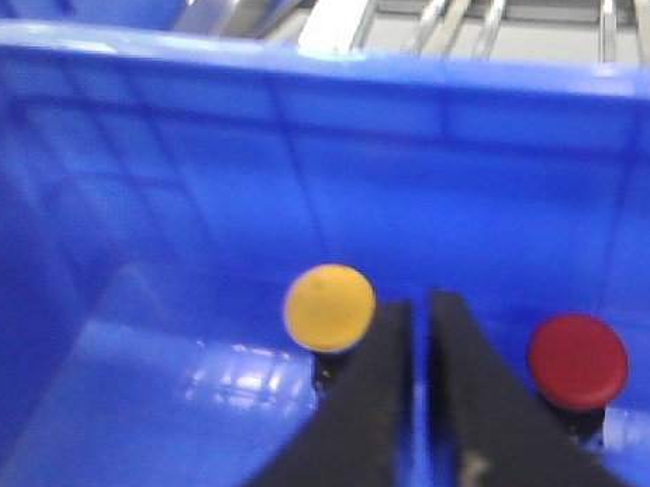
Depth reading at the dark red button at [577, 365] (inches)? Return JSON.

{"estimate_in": 11}

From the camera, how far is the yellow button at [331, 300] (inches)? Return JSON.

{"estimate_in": 11}

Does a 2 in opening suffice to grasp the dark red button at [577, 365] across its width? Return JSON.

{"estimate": true}

